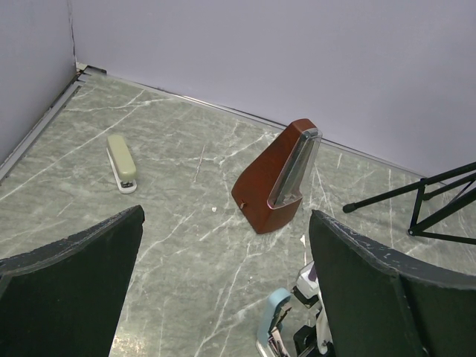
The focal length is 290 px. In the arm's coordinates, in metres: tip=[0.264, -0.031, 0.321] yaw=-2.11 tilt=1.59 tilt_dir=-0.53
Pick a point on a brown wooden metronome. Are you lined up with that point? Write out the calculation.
Brown wooden metronome: pixel (266, 195)
Going straight down, the gripper lands at: (152, 342)
Gap right in the picture ~ 0.133 m
Gap up in the picture ~ 0.212 m
Picture right, in the arm's axes = (cos(yaw), sin(yaw)) = (cos(-2.11), sin(-2.11)) = (-0.513, -0.858)
Picture up, in the arm's axes = (-sin(yaw), cos(yaw)) = (0.858, -0.513)
Move = gap right * picture right + gap up * picture up = 0.133 * (-0.513, -0.858) + 0.212 * (0.858, -0.513) = (0.114, -0.223) m
New position = tip + move = (0.264, -0.031) + (0.114, -0.223) = (0.378, -0.254) m
Distance to move = sqrt(0.114**2 + (-0.223)**2) = 0.250 m
Lined up (within 0.02 m)? 0.250 >= 0.02, so no
